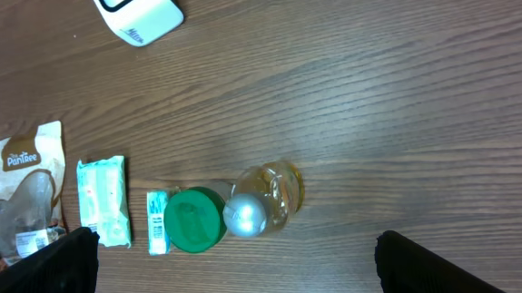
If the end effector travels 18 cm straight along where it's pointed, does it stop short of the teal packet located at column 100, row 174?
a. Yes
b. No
a. Yes

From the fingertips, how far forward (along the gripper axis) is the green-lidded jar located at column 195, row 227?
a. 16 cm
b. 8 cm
a. 16 cm

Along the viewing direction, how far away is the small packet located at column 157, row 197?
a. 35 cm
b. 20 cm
a. 35 cm

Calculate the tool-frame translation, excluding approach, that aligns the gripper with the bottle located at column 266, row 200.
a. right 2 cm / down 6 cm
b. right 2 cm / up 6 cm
a. right 2 cm / down 6 cm

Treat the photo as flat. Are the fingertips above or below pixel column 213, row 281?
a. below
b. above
b. above

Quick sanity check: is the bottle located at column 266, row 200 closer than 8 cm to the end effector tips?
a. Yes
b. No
b. No

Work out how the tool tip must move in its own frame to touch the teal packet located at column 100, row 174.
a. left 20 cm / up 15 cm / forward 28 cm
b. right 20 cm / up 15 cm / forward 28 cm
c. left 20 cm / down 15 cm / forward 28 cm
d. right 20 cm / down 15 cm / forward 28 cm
c. left 20 cm / down 15 cm / forward 28 cm

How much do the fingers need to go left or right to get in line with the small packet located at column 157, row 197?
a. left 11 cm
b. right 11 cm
a. left 11 cm

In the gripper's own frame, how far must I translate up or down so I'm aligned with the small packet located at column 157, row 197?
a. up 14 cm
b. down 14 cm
b. down 14 cm

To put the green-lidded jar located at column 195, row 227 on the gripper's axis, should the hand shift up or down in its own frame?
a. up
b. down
b. down

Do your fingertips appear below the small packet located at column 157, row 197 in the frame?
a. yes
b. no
a. yes

